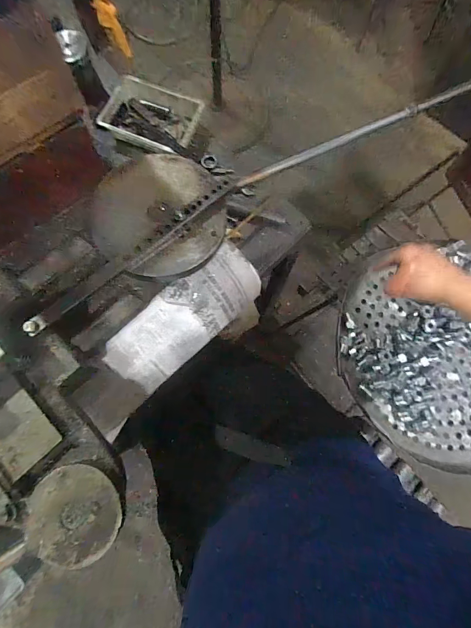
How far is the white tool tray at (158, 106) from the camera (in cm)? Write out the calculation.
Edges: (107, 101), (195, 132)
Physical size ≈ 18.4 cm
Size in pixels = √((195 − 107)² + (132 − 101)²) = 93 px
Focal length ≈ 330 px
Depth = focal length × physical size ÷ size in pixels = 330 × 18.4 ÷ 93 = 65.3 cm
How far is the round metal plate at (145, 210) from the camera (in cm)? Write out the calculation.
Edges: (89, 216), (226, 216)
Physical size ≈ 19.3 cm
Size in pixels = 226 − 89 = 137 px
Depth = focal length × physical size ÷ size in pixels = 330 × 19.3 ÷ 137 = 46.5 cm
